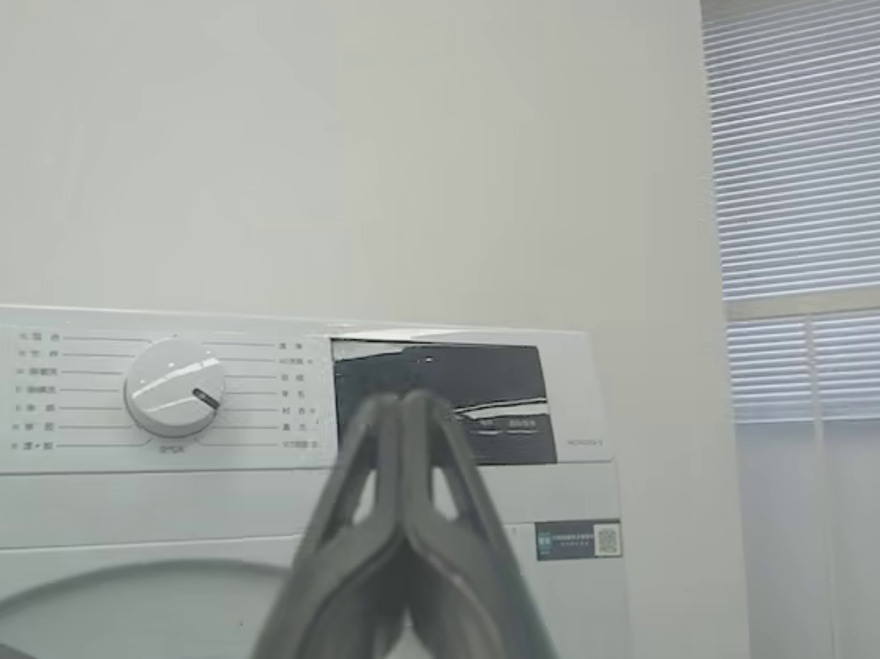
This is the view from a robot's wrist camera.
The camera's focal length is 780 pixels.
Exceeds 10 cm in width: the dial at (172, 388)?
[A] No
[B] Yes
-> A
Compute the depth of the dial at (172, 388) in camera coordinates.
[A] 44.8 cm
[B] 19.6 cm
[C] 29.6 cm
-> A
